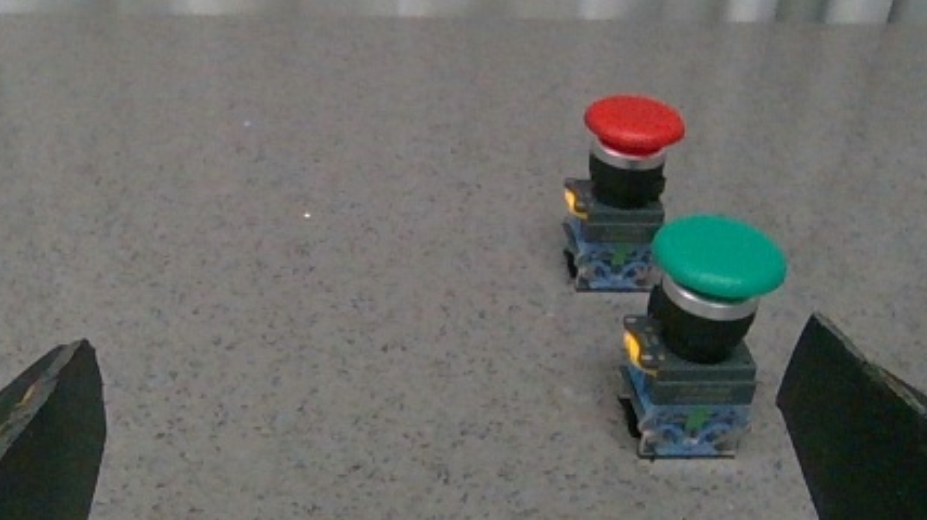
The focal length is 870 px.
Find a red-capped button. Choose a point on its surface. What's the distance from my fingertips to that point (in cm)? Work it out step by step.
Where the fingertips would meet: pixel (425, 357), depth ≈ 10.2 cm
Red-capped button: pixel (633, 124), depth ≈ 33.6 cm
Forward = object depth − fingertip depth = 33.6 − 10.2 = 23.4 cm
Right of the fingertips ≈ 10.2 cm
Down from the fingertips ≈ -4.1 cm
Total distance = √(forward² + right² + down²) = √(23.4² + 10.2² + (-4.1)²) = 25.9 cm
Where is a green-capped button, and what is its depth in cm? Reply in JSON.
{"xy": [720, 258], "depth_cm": 25.8}
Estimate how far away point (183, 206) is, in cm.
43.0
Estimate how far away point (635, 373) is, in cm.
29.1
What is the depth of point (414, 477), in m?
0.280
